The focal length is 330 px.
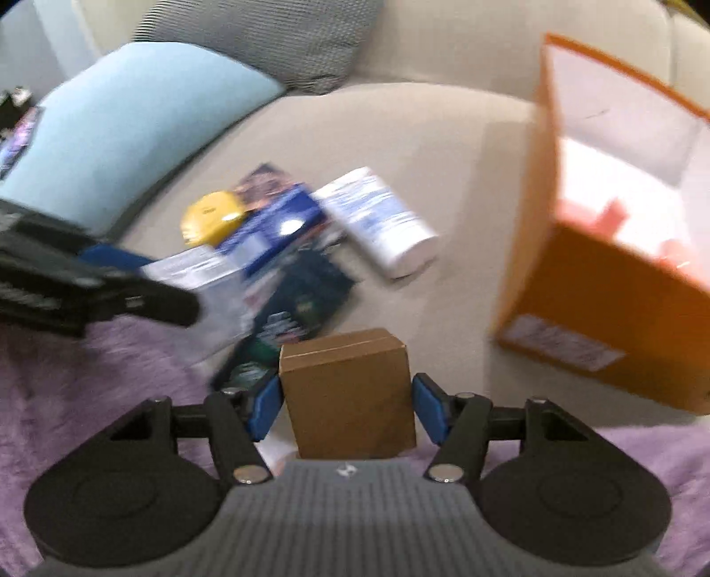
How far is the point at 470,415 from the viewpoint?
8.3 cm

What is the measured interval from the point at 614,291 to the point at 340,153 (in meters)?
0.295

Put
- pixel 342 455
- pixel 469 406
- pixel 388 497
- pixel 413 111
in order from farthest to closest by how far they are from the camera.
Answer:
pixel 413 111 → pixel 342 455 → pixel 469 406 → pixel 388 497

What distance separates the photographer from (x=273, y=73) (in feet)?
1.397

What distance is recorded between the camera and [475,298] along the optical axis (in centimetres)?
22.5

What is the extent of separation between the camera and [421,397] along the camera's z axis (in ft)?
0.376

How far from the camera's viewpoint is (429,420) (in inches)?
4.09

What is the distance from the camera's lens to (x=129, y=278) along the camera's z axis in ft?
0.361

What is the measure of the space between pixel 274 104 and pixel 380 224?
1.120 feet

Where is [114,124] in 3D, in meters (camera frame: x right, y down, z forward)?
(-0.297, -0.211, 0.280)

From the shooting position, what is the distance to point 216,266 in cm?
16.1

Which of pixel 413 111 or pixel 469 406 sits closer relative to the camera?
pixel 469 406

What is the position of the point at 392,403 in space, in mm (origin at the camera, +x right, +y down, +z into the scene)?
(12, 40, 123)

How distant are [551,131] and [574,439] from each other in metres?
0.162

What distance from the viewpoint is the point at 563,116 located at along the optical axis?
0.913 feet

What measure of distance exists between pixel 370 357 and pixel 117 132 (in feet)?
1.304

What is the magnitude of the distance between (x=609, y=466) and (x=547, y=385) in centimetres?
15.4

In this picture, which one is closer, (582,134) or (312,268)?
(312,268)

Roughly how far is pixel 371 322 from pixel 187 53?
20.64 inches

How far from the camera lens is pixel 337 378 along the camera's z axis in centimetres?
12.0

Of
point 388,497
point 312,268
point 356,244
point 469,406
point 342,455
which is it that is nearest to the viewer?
point 388,497

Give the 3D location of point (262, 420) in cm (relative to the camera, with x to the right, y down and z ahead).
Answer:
(-3.0, 3.7, 9.5)
